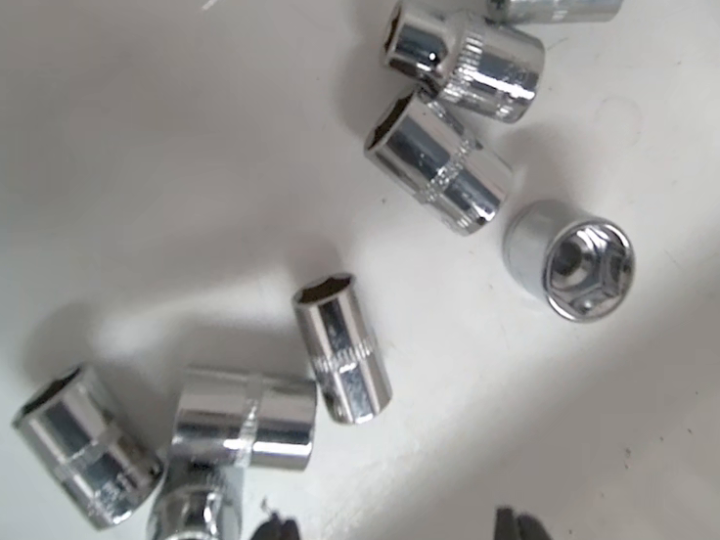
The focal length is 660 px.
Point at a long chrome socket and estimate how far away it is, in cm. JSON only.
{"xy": [424, 148], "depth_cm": 11.9}
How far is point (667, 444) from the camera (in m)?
0.15
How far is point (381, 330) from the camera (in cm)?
13.5
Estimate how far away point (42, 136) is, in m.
0.11
